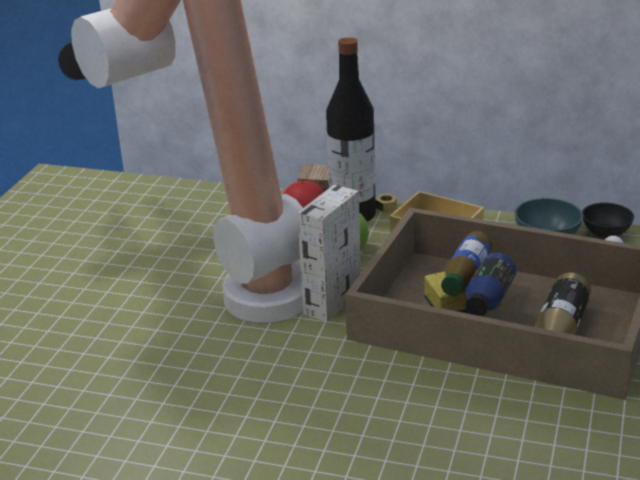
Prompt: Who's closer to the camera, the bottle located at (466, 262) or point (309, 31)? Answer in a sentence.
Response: Between the bottle located at (466, 262) and point (309, 31), the one that comes first in depth is the bottle located at (466, 262).

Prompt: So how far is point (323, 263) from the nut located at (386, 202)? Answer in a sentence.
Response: A string stretched from point (323, 263) to the nut located at (386, 202) would measure 0.34 metres.

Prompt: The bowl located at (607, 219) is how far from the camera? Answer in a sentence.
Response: Relative to the camera, the bowl located at (607, 219) sits at a depth of 1.80 metres.

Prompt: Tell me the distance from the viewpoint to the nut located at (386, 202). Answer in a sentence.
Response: The photo places the nut located at (386, 202) at a depth of 1.86 metres.

